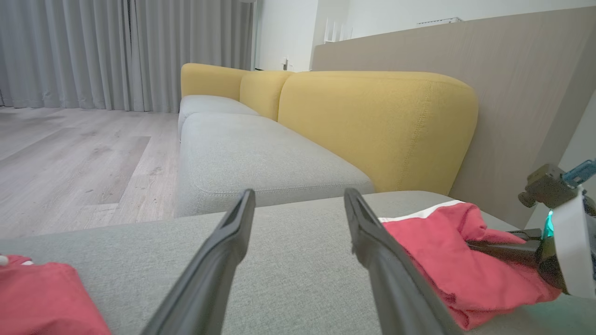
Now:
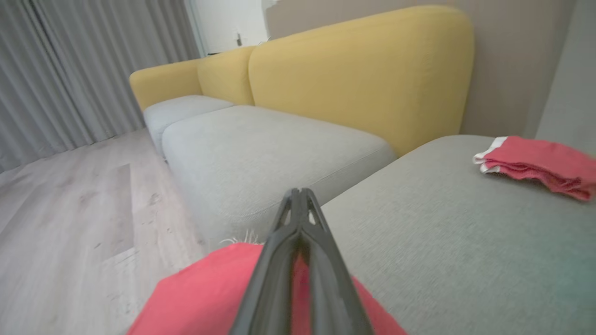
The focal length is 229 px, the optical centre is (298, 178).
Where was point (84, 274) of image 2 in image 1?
[65, 209]
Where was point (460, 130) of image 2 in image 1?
[449, 192]
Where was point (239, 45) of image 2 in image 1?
[284, 69]
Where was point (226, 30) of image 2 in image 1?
[278, 55]
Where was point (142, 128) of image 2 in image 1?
[176, 113]
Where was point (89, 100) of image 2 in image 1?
[141, 74]
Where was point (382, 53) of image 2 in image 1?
[389, 102]
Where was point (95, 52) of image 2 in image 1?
[163, 37]
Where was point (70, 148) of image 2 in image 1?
[107, 108]
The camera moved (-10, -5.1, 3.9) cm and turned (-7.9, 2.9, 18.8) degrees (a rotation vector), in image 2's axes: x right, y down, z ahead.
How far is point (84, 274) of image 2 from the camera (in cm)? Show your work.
In image 1: (65, 209)
Lens distortion: too large to triangulate
Estimated depth: about 82.6 cm
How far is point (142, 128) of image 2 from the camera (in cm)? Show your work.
In image 1: (176, 113)
Lens distortion: small
With the camera's turn undone = (176, 113) rotated by (7.9, -2.9, -18.8) degrees = (135, 124)
Parallax in x = 135 - 142 = -7 px, too small to triangulate
Estimated depth: about 284.8 cm
